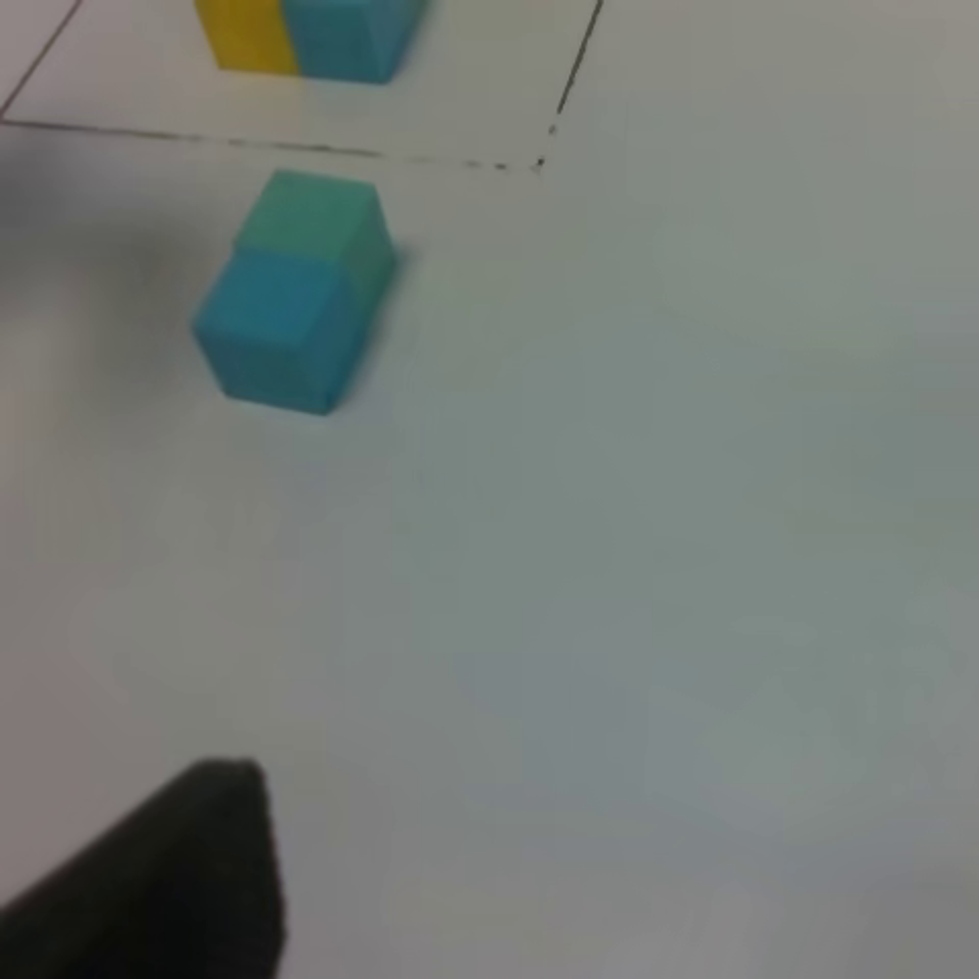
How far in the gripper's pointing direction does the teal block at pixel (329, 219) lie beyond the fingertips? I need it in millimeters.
I'd say 339 millimeters.

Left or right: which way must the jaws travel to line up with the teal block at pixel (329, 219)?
left

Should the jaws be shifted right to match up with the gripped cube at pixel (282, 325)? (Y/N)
N.

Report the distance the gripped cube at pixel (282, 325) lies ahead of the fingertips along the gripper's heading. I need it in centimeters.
30.1 centimeters in the pointing direction.

